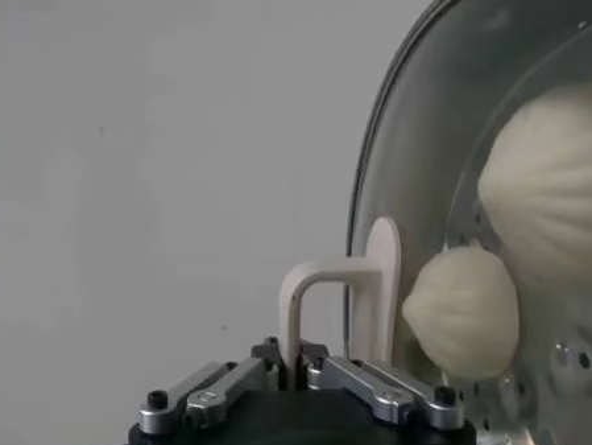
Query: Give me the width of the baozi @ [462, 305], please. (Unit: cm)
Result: 5.8
